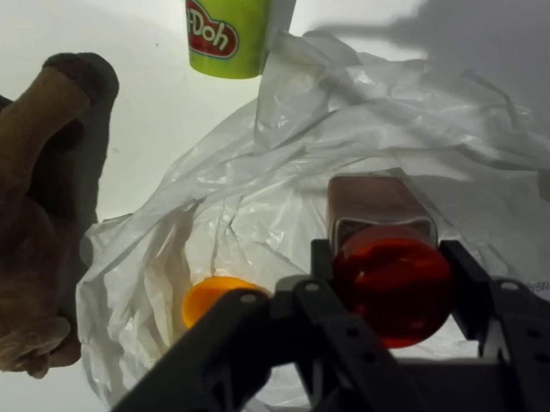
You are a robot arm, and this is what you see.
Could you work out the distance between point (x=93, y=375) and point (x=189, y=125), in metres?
0.172 m.
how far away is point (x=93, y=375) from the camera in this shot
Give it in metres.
0.281 m.
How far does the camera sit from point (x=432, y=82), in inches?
6.8 in.
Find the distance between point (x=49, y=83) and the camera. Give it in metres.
0.232 m.
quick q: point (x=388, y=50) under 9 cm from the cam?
No.
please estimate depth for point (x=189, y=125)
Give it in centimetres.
26.2 cm.
